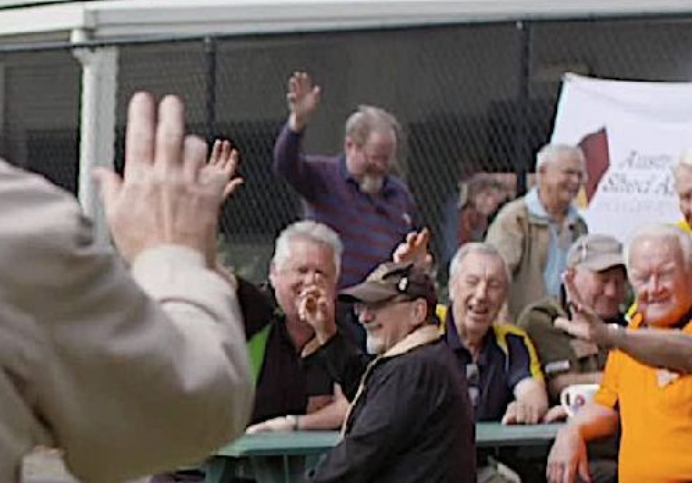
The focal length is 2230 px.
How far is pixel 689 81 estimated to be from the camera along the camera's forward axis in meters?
14.0

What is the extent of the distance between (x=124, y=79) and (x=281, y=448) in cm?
936

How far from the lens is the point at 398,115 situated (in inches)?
598

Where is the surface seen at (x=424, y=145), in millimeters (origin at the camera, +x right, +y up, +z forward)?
(509, 626, 14473)

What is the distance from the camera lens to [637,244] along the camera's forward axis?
6.92m

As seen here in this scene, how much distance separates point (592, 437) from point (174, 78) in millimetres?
8385

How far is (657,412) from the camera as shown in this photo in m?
6.91

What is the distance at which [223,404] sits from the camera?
2.25 metres

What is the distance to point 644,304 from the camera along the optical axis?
700 centimetres

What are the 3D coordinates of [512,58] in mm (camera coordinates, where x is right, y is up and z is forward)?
(1026, 1129, 13817)

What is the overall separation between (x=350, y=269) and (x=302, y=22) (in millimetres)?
4439

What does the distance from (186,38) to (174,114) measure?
10.5 m

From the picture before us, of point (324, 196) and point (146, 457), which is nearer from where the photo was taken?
point (146, 457)

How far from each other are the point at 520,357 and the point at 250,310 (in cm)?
119

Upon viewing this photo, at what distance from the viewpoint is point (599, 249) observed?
8474 mm

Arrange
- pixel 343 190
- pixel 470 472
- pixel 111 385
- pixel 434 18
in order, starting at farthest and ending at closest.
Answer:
pixel 434 18 > pixel 343 190 > pixel 470 472 > pixel 111 385

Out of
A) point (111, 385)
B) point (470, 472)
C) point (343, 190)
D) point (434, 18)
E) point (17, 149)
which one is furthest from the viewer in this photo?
point (17, 149)

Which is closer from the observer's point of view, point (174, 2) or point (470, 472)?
point (470, 472)

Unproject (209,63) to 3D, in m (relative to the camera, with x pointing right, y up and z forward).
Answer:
(-0.83, 1.08, 13.47)

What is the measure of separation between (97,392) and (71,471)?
0.16 m

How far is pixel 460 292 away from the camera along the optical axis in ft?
26.6

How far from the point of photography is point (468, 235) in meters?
11.9

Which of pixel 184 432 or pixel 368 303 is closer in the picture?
pixel 184 432
